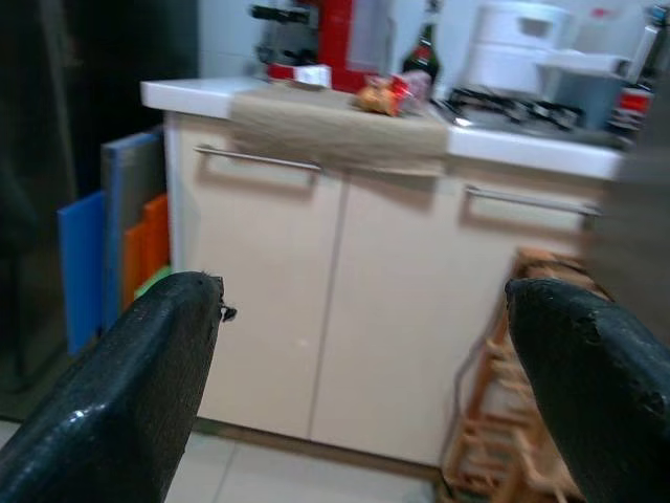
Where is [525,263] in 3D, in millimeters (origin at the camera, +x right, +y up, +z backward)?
(297, -26, -660)

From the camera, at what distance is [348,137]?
0.63 metres

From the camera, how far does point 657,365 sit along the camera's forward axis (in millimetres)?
62

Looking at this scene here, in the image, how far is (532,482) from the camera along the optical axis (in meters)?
0.51

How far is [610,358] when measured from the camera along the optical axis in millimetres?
66

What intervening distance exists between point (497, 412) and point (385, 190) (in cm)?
47.1

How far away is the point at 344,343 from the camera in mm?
801

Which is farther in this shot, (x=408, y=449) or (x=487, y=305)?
(x=408, y=449)

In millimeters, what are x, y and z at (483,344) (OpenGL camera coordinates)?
(267, -175, -762)

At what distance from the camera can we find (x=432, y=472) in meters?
0.94

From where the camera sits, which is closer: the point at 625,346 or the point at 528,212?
the point at 625,346

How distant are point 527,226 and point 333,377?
454 millimetres

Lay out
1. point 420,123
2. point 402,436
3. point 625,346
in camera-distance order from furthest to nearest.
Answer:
point 402,436
point 420,123
point 625,346

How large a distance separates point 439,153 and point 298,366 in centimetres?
48.5

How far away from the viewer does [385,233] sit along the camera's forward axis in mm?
701

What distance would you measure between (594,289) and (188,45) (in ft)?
3.25

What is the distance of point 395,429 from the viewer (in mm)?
872
